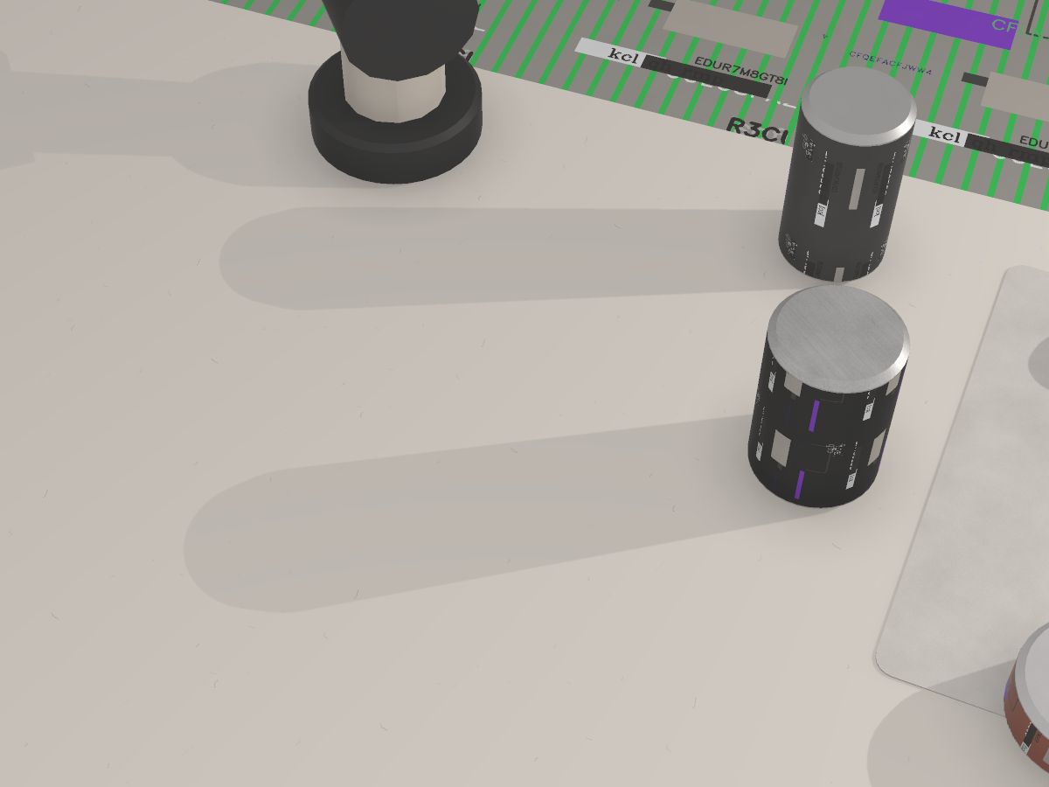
### Depth to point 832,276, please.
roughly 43.4 inches

### please estimate depth for the can at 845,173
roughly 40.8 inches

### What's the distance from my viewpoint to point 761,689?
roughly 36.7 inches

### Tell me how far into the scene point 457,73 sits, measured from the camera.
roughly 46.4 inches

### What depth does the camera see point 802,401 at?
roughly 36.8 inches

### Depth comparison between point 222,16 and point 806,231: which is farther?
point 222,16

### Tell me the distance from the camera to point 299,181.
roughly 45.8 inches

